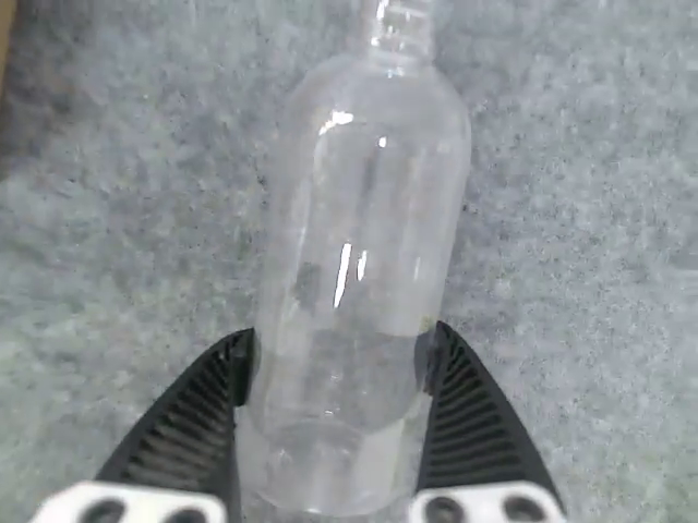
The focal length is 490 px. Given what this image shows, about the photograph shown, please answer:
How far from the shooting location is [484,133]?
0.643ft

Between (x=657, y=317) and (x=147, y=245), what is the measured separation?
0.213 metres

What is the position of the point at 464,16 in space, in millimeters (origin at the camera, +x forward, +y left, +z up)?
(194, -41, 96)

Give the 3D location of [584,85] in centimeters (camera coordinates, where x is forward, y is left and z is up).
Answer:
(21.0, -9.6, 7.5)

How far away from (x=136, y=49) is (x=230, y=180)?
50mm

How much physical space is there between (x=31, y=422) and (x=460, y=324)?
149 millimetres

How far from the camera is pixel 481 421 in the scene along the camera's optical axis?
0.318 ft

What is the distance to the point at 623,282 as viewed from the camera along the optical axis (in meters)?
0.216

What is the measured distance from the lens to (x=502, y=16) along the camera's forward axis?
0.199m

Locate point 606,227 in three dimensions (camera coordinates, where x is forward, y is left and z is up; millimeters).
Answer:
(213, -107, 15)

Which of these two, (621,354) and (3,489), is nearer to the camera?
(3,489)

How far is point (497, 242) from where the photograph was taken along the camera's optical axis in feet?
0.650

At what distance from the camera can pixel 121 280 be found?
0.159 metres

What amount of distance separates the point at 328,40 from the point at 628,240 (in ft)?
0.498

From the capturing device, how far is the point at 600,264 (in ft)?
0.697

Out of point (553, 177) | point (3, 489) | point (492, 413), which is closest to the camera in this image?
point (492, 413)

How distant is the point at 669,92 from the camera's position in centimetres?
22.2

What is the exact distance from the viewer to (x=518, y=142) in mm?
201

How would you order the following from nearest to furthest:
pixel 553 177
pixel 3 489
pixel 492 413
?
1. pixel 492 413
2. pixel 3 489
3. pixel 553 177

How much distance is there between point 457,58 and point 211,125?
0.098m

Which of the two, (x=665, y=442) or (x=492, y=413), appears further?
(x=665, y=442)

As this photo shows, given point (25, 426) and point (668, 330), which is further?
point (668, 330)
